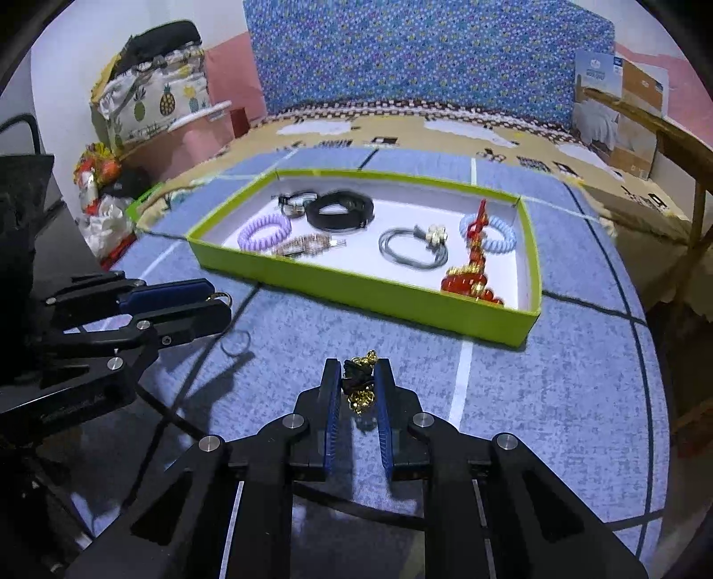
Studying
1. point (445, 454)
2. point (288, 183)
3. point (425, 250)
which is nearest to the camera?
point (445, 454)

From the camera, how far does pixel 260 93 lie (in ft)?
3.865

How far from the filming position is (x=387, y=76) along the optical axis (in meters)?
1.017

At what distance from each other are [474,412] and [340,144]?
2.435 feet

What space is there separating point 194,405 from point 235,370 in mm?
36

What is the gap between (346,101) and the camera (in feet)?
3.818

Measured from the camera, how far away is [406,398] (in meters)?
0.093

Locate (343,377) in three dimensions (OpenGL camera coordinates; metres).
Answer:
(-0.005, -0.037, -0.124)

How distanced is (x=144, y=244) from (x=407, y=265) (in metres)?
0.334

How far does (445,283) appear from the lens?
17.8 centimetres

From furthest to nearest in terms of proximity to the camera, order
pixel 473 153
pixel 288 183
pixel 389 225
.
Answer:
pixel 473 153
pixel 288 183
pixel 389 225

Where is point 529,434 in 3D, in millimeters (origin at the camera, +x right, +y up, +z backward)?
(93, -72, -111)

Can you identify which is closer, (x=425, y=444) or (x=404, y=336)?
(x=425, y=444)

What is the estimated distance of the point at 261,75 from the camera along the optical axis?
1086 mm

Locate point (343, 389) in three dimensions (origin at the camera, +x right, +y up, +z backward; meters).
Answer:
(-0.005, -0.041, -0.121)

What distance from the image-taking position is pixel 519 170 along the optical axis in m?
0.334

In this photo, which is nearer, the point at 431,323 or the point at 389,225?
the point at 431,323

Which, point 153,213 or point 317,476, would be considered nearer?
point 317,476

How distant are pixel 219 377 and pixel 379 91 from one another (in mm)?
1453

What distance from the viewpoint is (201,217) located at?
30.9 centimetres

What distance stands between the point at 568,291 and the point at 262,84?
5.558 feet

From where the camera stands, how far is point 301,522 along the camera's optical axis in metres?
0.094

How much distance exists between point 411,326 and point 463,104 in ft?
4.572
